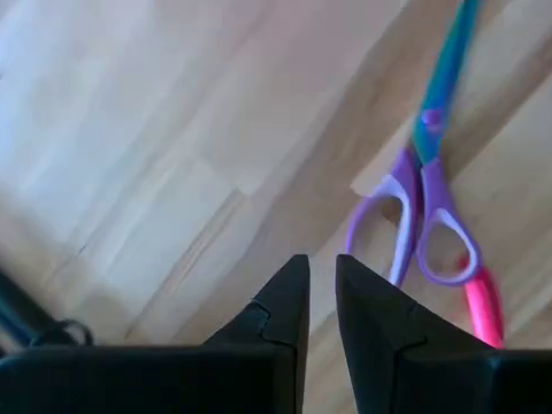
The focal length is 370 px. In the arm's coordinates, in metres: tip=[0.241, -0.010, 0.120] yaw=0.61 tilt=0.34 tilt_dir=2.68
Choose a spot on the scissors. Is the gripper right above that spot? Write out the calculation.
Scissors: at (419, 166)
Spot straight below the gripper: (344, 230)
Error right in the picture ≈ 0.043 m
Error up in the picture ≈ 0.039 m
Picture right, in the arm's axes = (cos(yaw), sin(yaw)) = (cos(0.61), sin(0.61)) = (0.820, 0.573)
Picture up, in the arm's axes = (-sin(yaw), cos(yaw)) = (-0.573, 0.820)
Move = error right · picture right + error up · picture up = 0.043 · (0.820, 0.573) + 0.039 · (-0.573, 0.820) = (0.013, 0.057) m
New position = tip + move = (0.241, -0.010) + (0.013, 0.057) = (0.254, 0.047) m
Length of the move = √(0.013² + 0.057²) = 0.058 m
Lined up (within 0.02 m)? 0.058 ≥ 0.02, so no
